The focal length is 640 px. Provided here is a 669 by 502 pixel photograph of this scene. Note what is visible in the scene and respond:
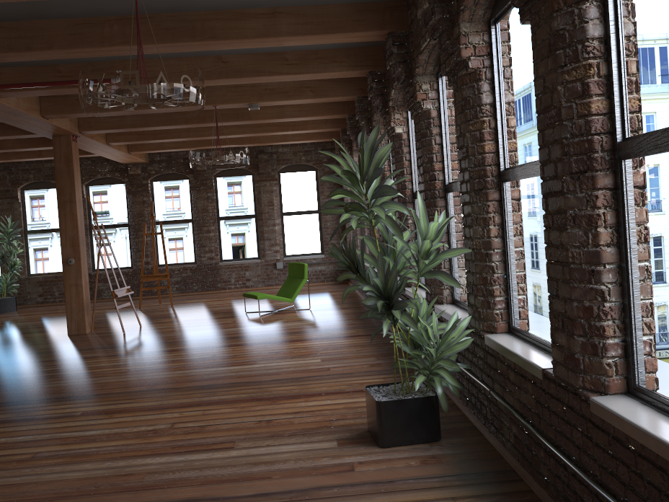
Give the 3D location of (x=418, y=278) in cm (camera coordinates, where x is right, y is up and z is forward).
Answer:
(54, -17, 414)

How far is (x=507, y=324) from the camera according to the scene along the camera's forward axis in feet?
13.6

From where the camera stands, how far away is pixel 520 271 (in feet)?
12.8

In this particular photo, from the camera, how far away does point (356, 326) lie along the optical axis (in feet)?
29.1

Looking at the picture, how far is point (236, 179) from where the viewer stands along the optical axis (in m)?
14.9

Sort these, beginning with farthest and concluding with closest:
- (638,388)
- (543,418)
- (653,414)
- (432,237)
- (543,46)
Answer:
(432,237) > (543,418) > (543,46) > (638,388) > (653,414)

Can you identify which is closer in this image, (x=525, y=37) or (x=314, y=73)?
(x=525, y=37)

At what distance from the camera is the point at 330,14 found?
5554mm

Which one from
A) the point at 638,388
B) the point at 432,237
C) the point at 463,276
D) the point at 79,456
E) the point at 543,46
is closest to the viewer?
the point at 638,388

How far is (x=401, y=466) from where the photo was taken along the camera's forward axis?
387 centimetres

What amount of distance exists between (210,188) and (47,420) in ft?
32.0

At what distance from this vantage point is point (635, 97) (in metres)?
2.51

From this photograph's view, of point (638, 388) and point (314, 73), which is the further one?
point (314, 73)

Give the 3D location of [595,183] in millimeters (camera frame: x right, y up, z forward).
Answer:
(1081, 280, 2649)

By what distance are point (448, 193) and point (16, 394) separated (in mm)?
4619

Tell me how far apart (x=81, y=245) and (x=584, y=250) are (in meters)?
8.75

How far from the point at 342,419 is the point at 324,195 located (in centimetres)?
1036

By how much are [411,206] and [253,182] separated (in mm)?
8378

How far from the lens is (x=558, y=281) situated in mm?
2927

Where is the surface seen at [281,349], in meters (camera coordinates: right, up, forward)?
(-0.63, -1.17, 7.64)

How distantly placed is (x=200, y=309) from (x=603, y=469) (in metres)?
9.90

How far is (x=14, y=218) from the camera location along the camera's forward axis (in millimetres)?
14424

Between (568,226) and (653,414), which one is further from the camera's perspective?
(568,226)
